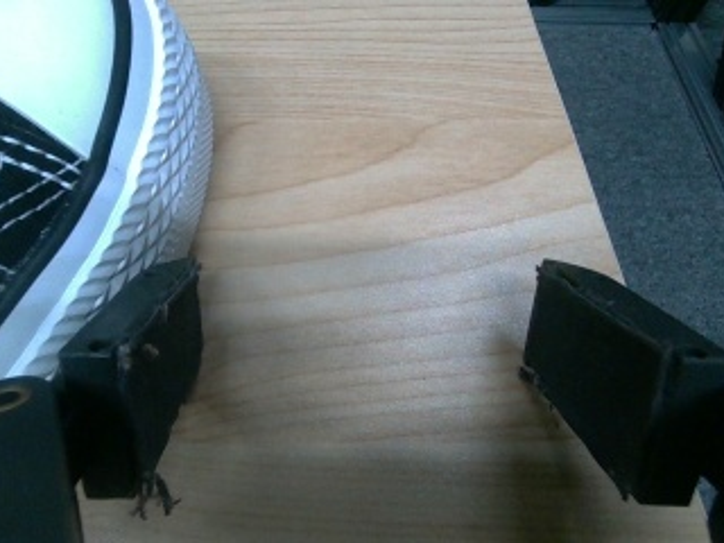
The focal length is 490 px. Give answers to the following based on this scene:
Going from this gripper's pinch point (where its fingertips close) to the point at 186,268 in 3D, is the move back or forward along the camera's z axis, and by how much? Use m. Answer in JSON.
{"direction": "back", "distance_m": 0.030}

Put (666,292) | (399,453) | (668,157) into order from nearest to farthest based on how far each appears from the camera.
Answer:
(399,453), (666,292), (668,157)

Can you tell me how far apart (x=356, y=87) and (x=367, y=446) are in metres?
0.102

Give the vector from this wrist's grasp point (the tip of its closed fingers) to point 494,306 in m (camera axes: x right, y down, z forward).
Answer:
(0.032, 0.000, 0.004)

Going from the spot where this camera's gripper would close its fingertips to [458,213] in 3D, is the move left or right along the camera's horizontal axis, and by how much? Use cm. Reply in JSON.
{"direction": "right", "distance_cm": 2.6}

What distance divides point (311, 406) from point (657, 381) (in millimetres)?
61

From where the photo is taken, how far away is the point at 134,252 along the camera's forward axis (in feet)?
0.285

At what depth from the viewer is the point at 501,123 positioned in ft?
0.471

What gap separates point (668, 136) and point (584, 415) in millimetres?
1039

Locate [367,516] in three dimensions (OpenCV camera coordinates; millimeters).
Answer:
(1, 47, 94)

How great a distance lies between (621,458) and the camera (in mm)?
74

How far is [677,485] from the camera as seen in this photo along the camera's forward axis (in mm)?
71

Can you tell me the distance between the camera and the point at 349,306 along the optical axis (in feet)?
0.371

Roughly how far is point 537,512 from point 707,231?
0.922 metres

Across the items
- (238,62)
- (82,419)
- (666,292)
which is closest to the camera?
(82,419)

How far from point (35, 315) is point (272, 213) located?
6.2 cm

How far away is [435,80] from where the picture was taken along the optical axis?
15.0 centimetres

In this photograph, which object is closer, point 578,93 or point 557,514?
point 557,514

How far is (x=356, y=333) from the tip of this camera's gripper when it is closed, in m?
0.006

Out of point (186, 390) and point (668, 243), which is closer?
point (186, 390)

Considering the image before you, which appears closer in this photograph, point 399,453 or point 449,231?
point 399,453

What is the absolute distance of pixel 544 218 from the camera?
129 mm

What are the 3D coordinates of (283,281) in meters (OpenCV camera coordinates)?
(-0.019, 0.002, 0.114)

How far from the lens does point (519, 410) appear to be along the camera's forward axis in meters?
0.106

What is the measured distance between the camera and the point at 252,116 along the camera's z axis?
5.43 inches

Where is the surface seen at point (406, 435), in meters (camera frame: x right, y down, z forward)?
(0.009, 0.033, 0.101)

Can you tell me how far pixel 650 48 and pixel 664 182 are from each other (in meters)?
0.353
